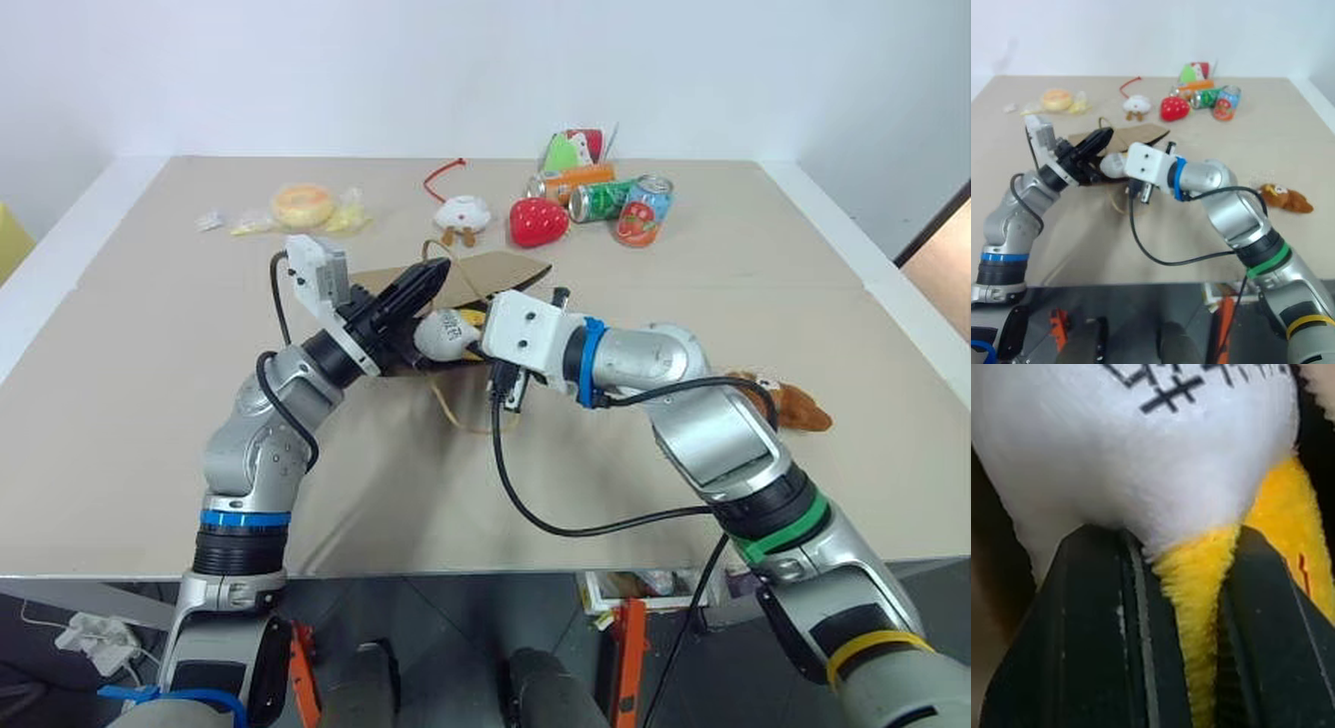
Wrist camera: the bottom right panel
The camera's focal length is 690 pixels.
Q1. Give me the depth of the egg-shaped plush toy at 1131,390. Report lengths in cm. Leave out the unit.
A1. 7.9

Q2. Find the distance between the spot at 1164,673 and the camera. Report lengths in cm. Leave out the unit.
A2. 6.6

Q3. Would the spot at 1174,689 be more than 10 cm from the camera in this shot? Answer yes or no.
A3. no

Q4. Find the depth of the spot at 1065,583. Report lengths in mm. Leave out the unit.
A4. 72

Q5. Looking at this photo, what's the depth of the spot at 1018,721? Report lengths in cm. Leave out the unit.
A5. 6.3

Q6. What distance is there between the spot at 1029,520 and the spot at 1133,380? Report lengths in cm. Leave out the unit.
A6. 2.4

